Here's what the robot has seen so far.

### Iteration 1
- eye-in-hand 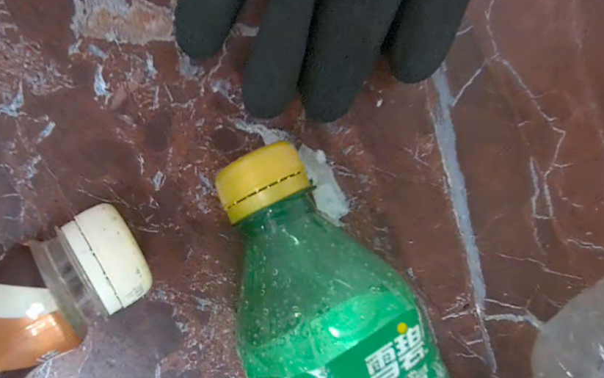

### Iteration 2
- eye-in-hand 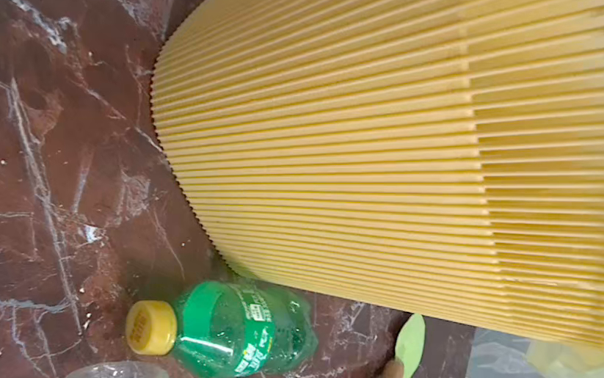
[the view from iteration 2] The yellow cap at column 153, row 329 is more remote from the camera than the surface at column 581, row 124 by 69 millimetres.
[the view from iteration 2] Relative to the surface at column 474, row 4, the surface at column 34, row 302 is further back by 42 millimetres.
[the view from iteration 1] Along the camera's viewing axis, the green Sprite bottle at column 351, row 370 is 145 millimetres out.
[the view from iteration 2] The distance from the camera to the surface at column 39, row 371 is 248 millimetres.
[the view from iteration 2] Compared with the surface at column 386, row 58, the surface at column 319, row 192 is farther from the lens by 47 millimetres.
